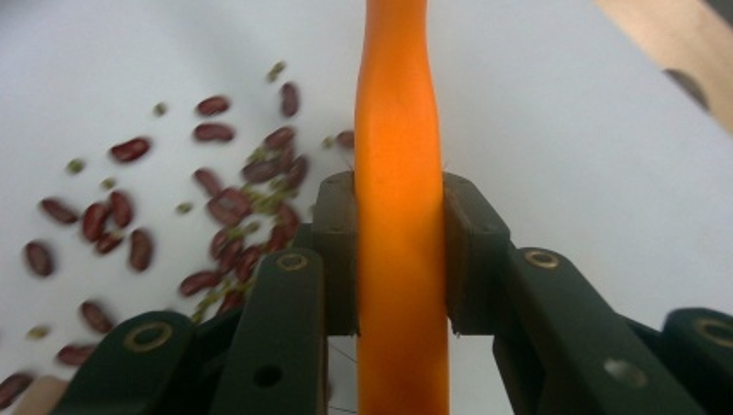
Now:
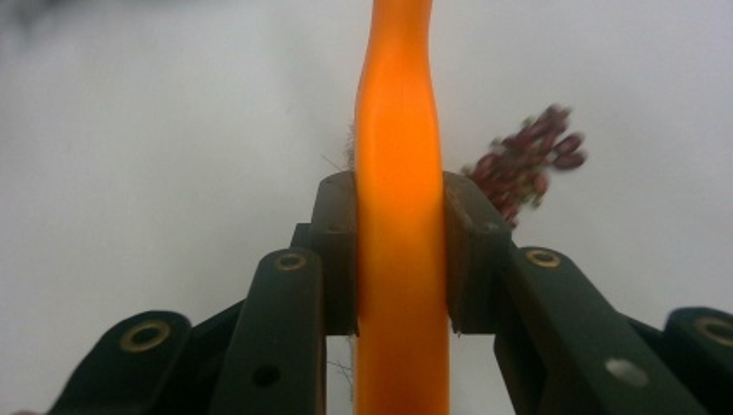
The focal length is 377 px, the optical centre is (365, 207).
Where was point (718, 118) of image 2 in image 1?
[562, 157]
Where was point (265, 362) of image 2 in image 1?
on the gripper
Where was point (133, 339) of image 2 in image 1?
on the gripper
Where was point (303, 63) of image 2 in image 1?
[91, 135]
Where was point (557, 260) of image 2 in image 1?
on the gripper
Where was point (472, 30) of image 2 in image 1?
[317, 72]
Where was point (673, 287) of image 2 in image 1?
hidden
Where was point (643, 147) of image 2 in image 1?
[507, 197]
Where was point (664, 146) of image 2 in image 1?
[524, 193]
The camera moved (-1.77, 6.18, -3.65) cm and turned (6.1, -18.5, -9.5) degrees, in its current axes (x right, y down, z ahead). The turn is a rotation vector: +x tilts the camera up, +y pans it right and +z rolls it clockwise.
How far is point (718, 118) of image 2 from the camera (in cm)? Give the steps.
Match in image 1: (562, 157)
Lens distortion: small
With the camera's turn undone = (562, 157) rotated by (-6.1, 18.5, 9.5) degrees = (759, 244)
Disparity in y = 244 - 118 = 126 px
Pixels from centre = 244 - 207 = 37 px
Depth = (focal length * move down - pixels from centre * move ahead) / disparity = (377 * 6.18 - 37 * (-3.65)) / 126 = (2329.86 - (-135.05)) / 126 = 2464.91 / 126 = 19.6 cm
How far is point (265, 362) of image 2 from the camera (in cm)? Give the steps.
Match in image 1: it moves with the camera, so can't triangulate
Estimated depth ~ 5.1 cm
